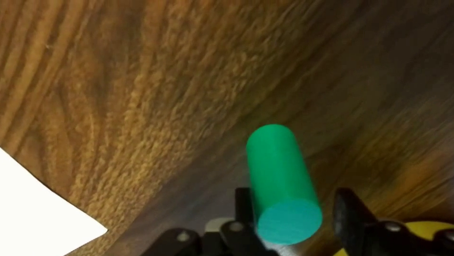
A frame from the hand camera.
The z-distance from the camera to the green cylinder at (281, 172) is 15cm.
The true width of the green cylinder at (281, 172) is 3cm.
